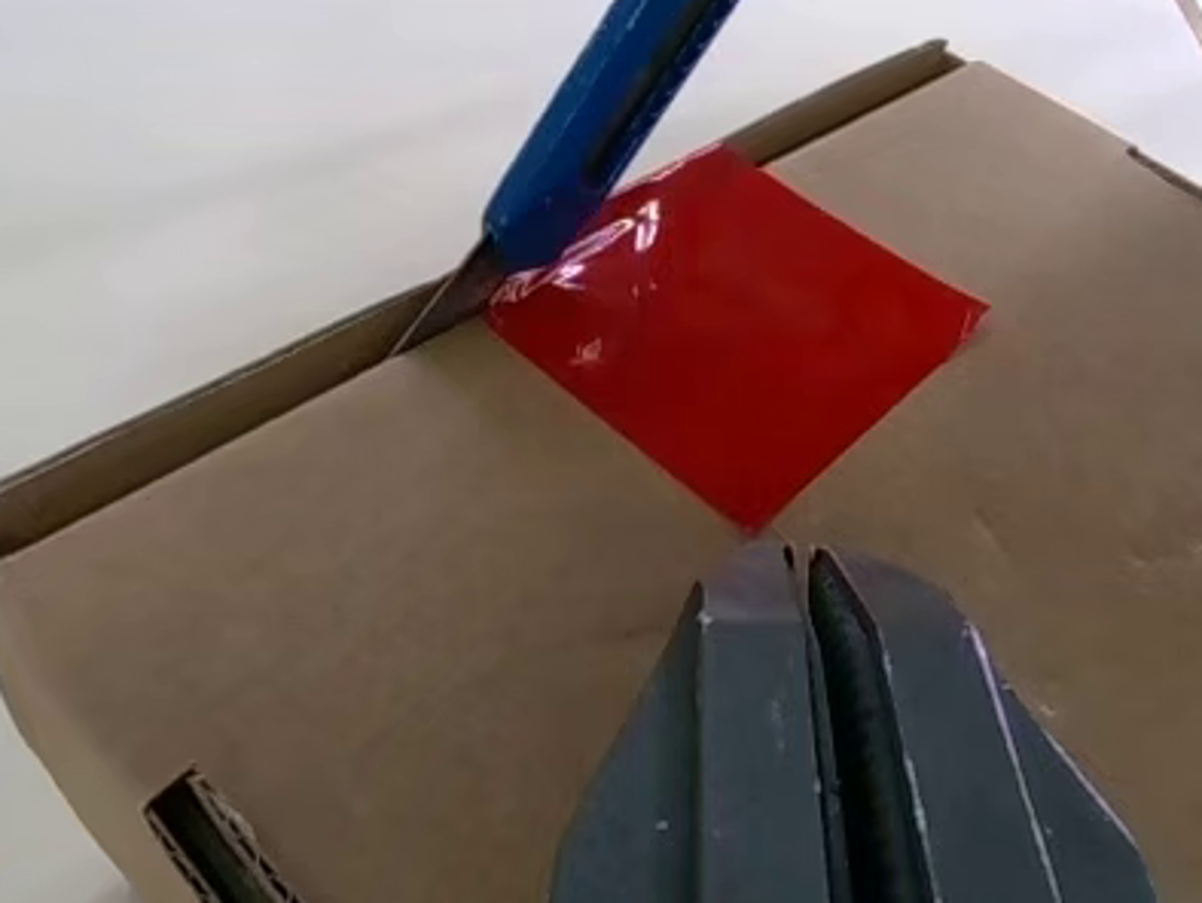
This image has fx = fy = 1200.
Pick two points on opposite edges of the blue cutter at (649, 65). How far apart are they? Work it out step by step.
Real size ≈ 1.0 cm
Opposite edges: (597, 30), (678, 85)
Apparent size = √((678 − 597)² + (85 − 30)²) = 98 px
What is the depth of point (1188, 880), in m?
0.10
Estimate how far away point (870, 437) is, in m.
0.13
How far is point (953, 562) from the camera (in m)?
0.12
